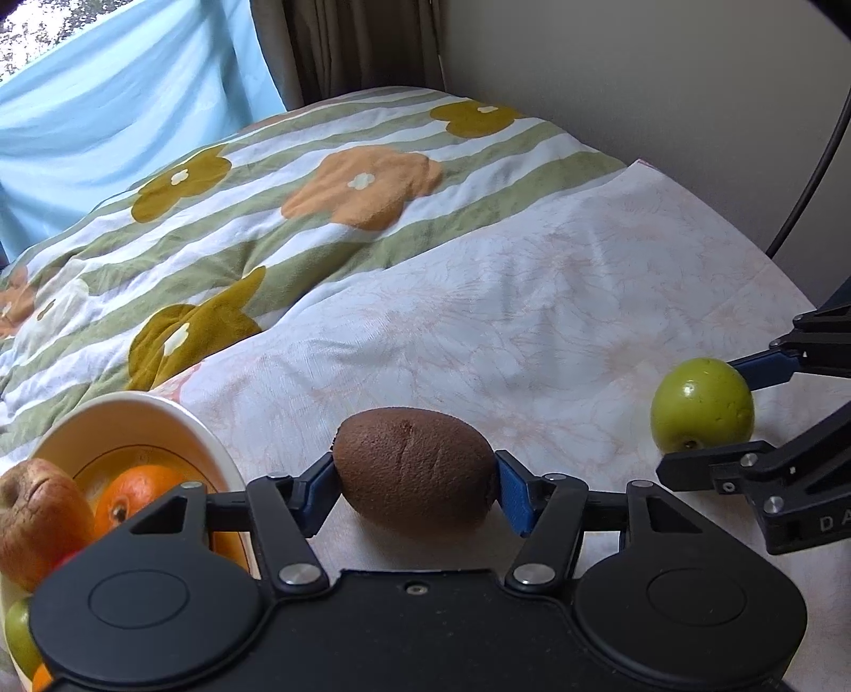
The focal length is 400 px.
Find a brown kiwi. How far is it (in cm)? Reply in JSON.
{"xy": [418, 471], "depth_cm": 12.2}
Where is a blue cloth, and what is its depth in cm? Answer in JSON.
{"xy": [164, 77], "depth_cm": 79.3}
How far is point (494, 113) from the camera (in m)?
0.766
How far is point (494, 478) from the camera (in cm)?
13.0
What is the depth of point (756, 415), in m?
0.168
